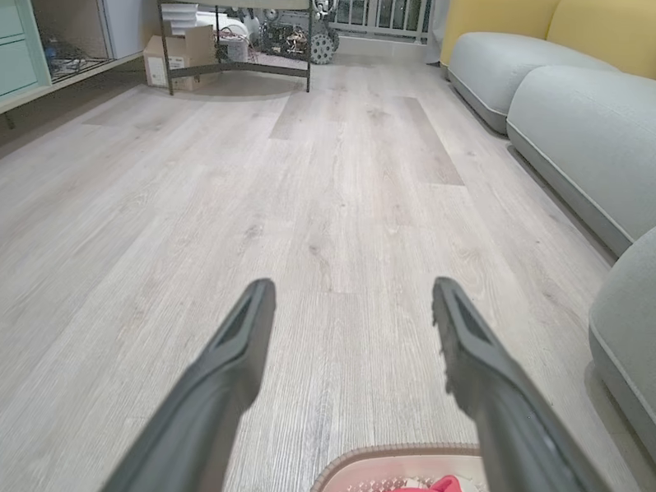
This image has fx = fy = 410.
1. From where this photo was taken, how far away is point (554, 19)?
Close to 243cm.
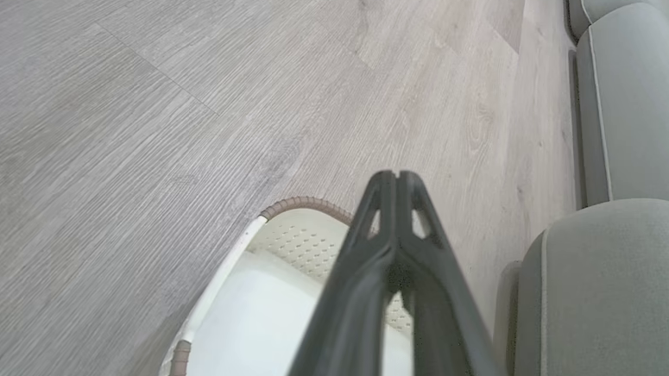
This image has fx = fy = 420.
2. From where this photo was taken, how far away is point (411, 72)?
Close to 91cm.
